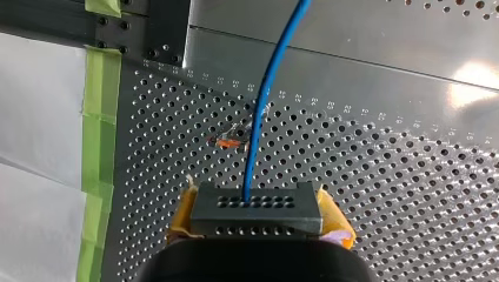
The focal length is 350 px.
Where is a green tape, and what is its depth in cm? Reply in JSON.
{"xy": [102, 61], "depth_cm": 46.7}
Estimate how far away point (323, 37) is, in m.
0.405
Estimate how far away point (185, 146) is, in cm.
47.9
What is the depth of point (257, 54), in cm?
42.5
